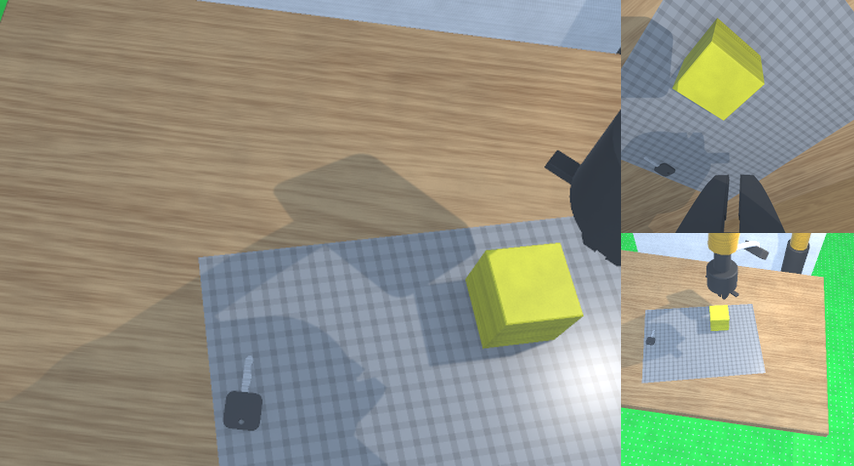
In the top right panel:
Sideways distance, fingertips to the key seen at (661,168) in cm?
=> 13.3 centimetres to the left
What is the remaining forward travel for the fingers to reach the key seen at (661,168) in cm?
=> 14.5 centimetres
